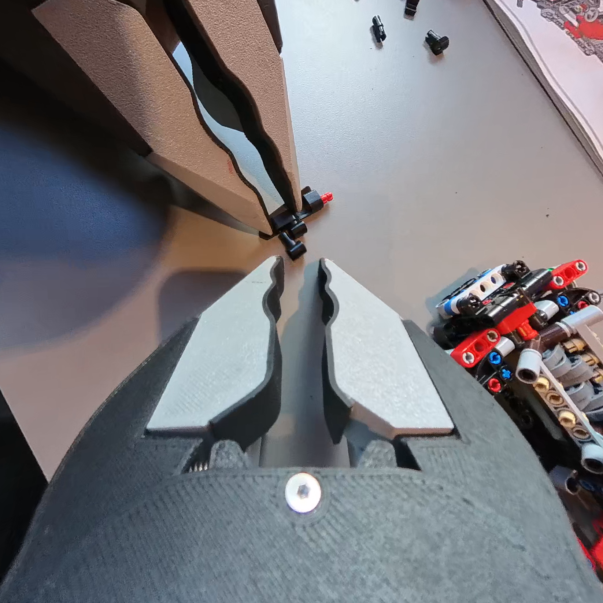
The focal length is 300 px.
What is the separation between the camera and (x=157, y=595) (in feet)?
0.134

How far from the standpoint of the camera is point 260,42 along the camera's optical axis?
0.106 m

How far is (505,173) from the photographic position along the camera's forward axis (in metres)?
0.183

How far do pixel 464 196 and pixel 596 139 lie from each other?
0.362ft

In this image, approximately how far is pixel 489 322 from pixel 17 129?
245 millimetres

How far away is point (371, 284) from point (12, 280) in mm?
171

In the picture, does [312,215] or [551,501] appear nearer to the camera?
[551,501]

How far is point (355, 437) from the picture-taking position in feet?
0.237

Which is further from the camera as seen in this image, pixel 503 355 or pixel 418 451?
pixel 503 355

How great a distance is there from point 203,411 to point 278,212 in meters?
0.114

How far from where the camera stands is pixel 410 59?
0.190 meters

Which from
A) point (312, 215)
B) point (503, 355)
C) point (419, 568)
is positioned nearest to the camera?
point (419, 568)

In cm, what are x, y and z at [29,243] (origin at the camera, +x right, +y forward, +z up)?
(-12.8, 13.8, 2.8)

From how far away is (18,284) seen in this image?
134mm

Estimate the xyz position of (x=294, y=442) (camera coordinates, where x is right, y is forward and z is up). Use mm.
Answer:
(-3, 139, -64)

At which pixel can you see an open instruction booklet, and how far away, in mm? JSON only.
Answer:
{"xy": [597, 52], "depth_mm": 209}

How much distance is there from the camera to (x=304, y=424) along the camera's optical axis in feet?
0.461

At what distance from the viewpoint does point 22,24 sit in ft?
0.244
